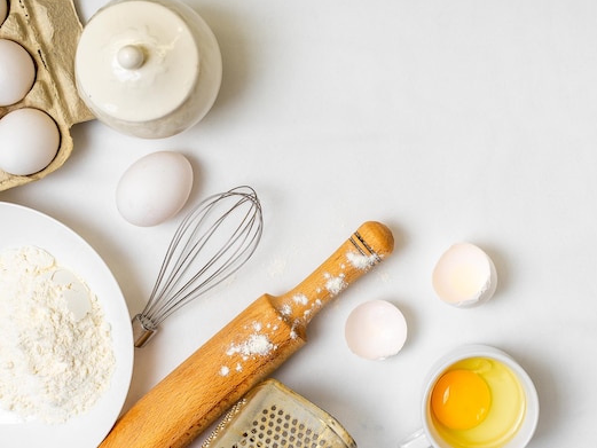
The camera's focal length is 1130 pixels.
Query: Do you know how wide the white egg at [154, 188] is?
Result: 43 mm
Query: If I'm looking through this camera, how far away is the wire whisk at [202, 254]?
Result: 776 mm
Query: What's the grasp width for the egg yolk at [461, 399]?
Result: 39 mm
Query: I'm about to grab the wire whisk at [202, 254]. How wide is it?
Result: 49 mm
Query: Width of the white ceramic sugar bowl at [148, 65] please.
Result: 92 mm
